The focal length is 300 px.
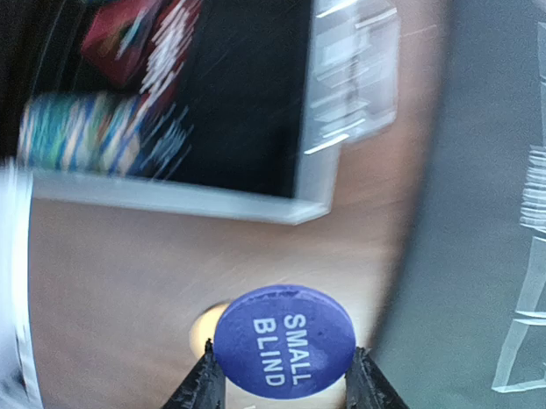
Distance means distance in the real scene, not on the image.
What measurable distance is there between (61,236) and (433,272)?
0.897 ft

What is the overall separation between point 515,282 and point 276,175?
221 mm

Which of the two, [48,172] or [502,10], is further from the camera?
[502,10]

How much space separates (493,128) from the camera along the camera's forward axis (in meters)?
0.182

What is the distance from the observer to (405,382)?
179 millimetres

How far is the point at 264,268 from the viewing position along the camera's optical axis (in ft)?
0.615

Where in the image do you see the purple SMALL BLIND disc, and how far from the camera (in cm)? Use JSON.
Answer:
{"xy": [283, 340], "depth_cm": 8.4}

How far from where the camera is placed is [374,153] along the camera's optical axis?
0.615ft

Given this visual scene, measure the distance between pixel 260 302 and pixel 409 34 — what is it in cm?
22.0

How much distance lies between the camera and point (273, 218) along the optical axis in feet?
0.613

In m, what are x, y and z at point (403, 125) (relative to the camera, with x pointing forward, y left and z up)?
(0.187, -0.090, 0.055)

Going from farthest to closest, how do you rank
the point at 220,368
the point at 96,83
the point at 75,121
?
the point at 96,83 → the point at 75,121 → the point at 220,368

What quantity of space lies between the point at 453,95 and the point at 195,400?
23.4 cm

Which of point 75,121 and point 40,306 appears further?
point 40,306

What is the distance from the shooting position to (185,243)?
0.187 meters

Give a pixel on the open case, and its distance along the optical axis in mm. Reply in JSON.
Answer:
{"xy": [169, 202], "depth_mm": 167}

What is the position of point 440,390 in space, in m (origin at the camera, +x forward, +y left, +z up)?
(0.182, -0.137, -0.152)

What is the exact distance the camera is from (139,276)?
7.35 inches

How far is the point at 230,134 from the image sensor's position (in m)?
0.171
